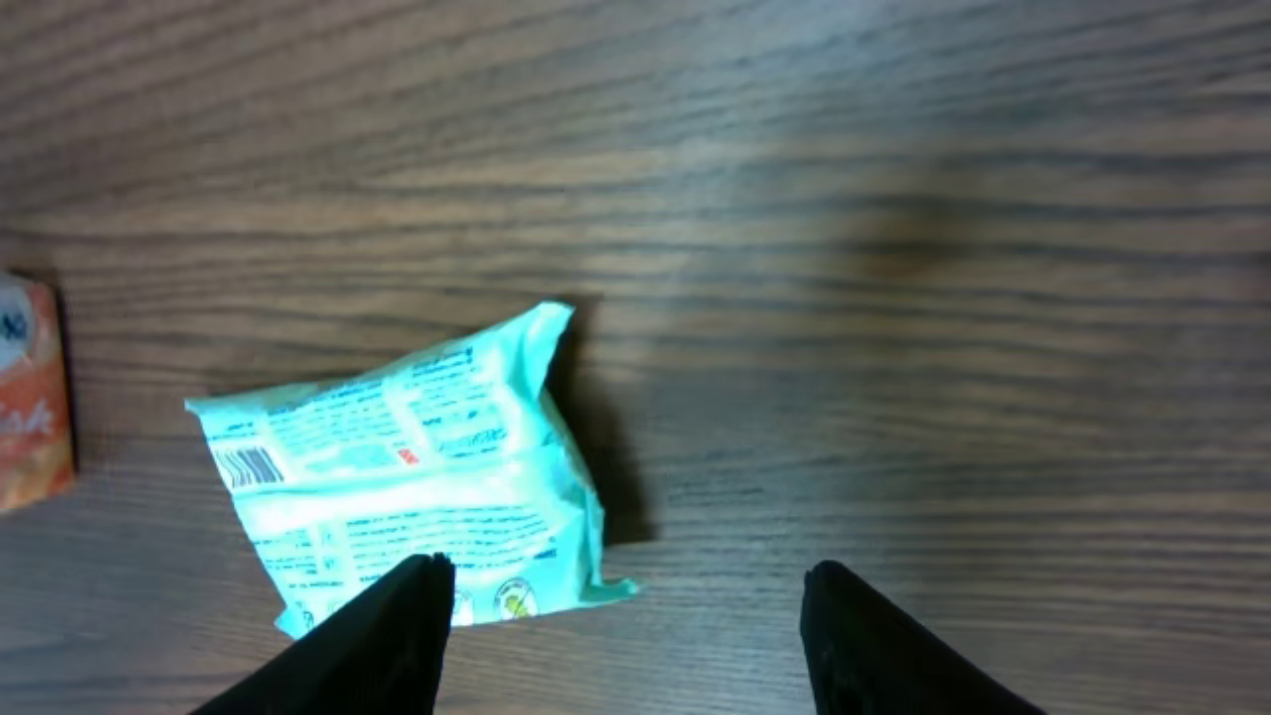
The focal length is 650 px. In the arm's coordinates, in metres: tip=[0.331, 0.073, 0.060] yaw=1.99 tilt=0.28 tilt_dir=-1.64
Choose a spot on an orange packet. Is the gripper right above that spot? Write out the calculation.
Orange packet: at (36, 457)
Going straight down, the gripper lands at: (698, 418)
Error right in the picture ≈ -0.217 m
Error up in the picture ≈ -0.033 m
Picture right, in the arm's axes = (cos(yaw), sin(yaw)) = (cos(1.99), sin(1.99)) = (-0.407, 0.913)
Picture up, in the arm's axes = (-sin(yaw), cos(yaw)) = (-0.913, -0.407)
Move = error right × picture right + error up × picture up = -0.217 × (-0.407, 0.913) + (-0.033) × (-0.913, -0.407) = (0.118, -0.185) m
New position = tip + move = (0.331, 0.073) + (0.118, -0.185) = (0.449, -0.112) m
Length of the move = √(0.118² + (-0.185)²) = 0.219 m
Lined up (within 0.02 m)? 0.219 ≥ 0.02, so no
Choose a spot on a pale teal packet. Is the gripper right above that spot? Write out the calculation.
Pale teal packet: at (408, 459)
Going straight down, the gripper lands at: (698, 418)
Error right in the picture ≈ -0.067 m
Error up in the picture ≈ -0.010 m
Picture right, in the arm's axes = (cos(yaw), sin(yaw)) = (cos(1.99), sin(1.99)) = (-0.407, 0.913)
Picture up, in the arm's axes = (-sin(yaw), cos(yaw)) = (-0.913, -0.407)
Move = error right × picture right + error up × picture up = -0.067 × (-0.407, 0.913) + (-0.010) × (-0.913, -0.407) = (0.036, -0.057) m
New position = tip + move = (0.331, 0.073) + (0.036, -0.057) = (0.367, 0.016) m
Length of the move = √(0.036² + (-0.057)²) = 0.067 m
Lined up (within 0.02 m)? 0.067 ≥ 0.02, so no
